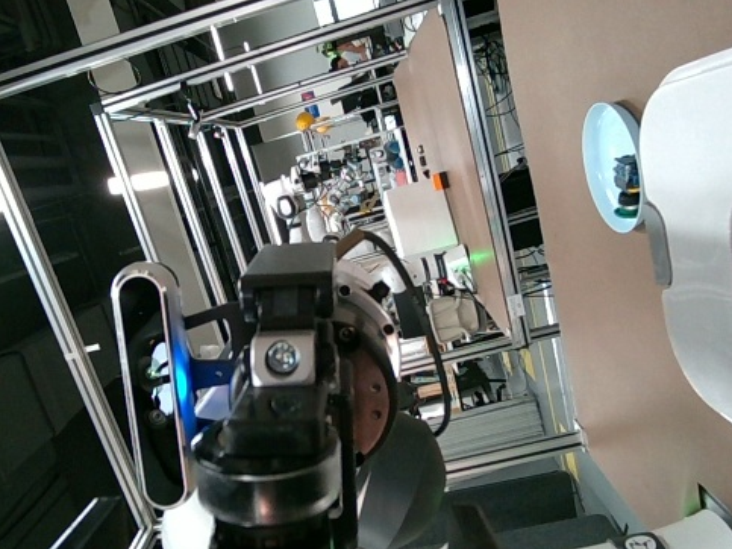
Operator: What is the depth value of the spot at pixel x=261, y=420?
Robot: 7.7 in.
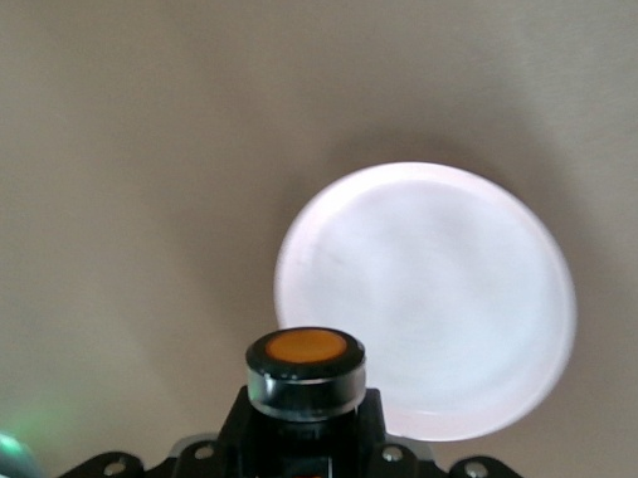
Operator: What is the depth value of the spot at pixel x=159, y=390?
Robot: 16.7 in.
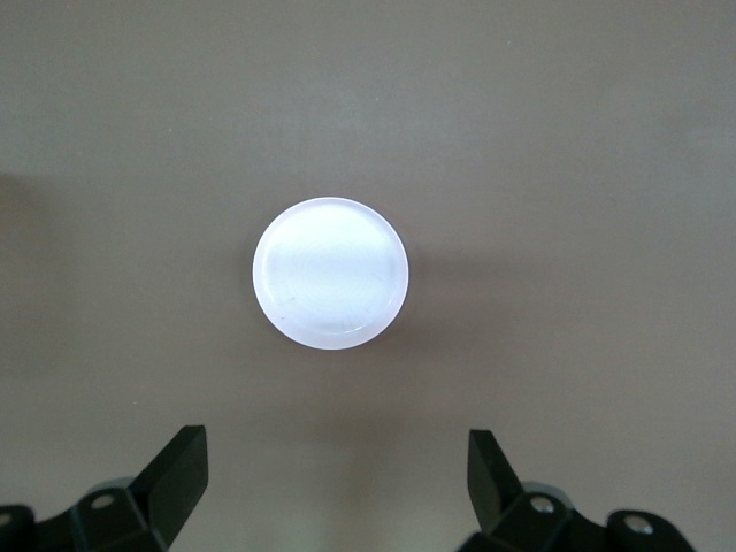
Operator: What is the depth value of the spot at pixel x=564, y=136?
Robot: 20.2 in.
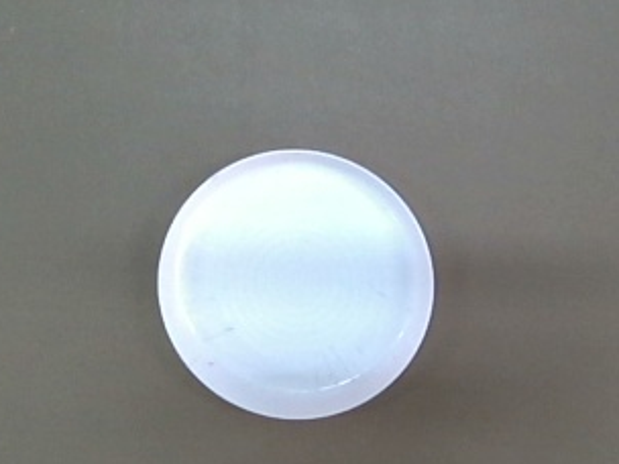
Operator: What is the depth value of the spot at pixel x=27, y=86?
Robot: 21.2 in.
